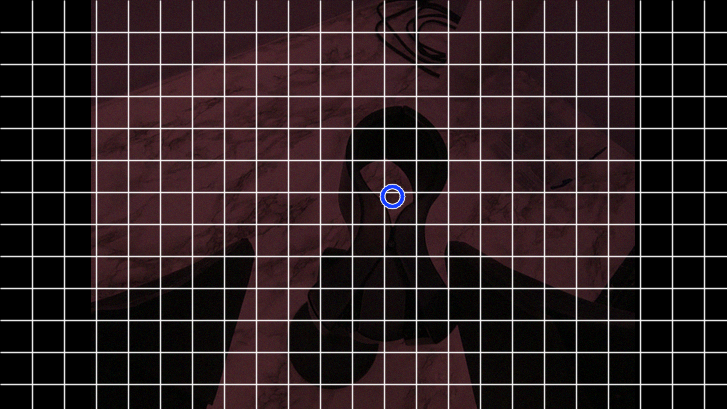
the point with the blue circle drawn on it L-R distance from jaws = Right by 5.0 cm
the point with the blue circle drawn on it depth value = 51.6 cm
